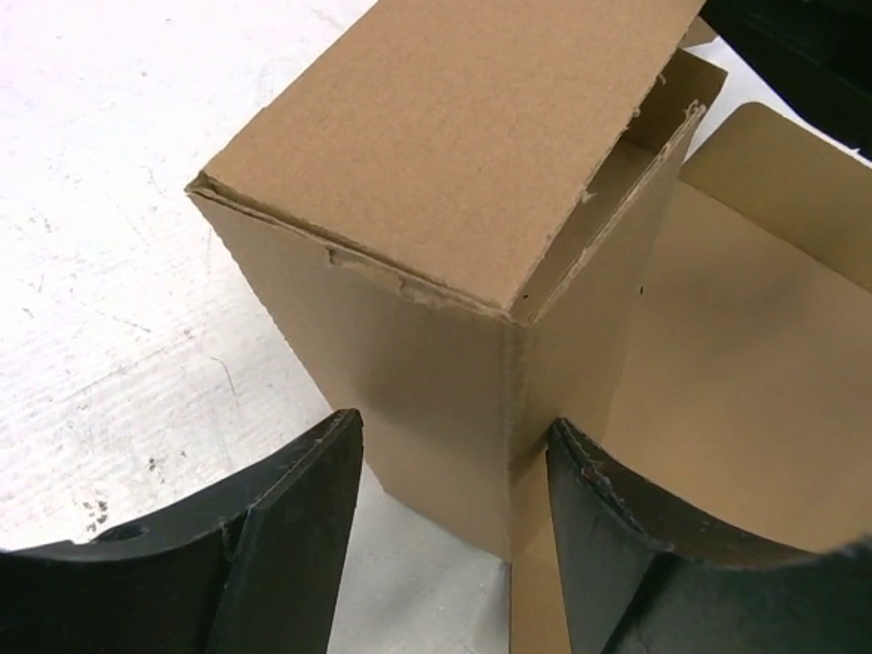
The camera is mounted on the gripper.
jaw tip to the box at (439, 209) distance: 70 mm
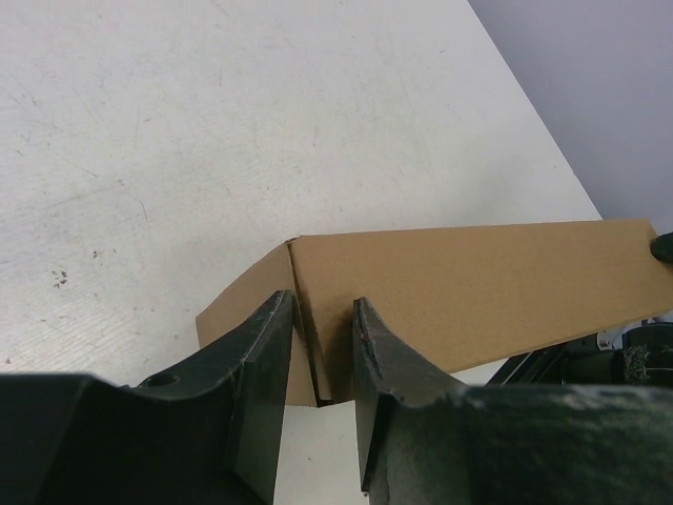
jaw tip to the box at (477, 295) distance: 76 mm
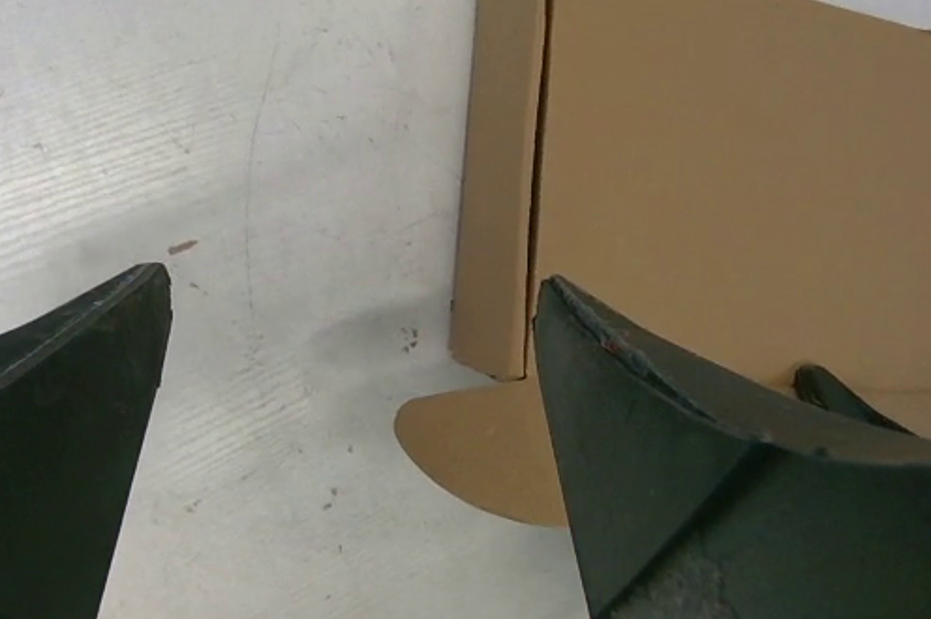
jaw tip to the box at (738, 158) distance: 242 mm
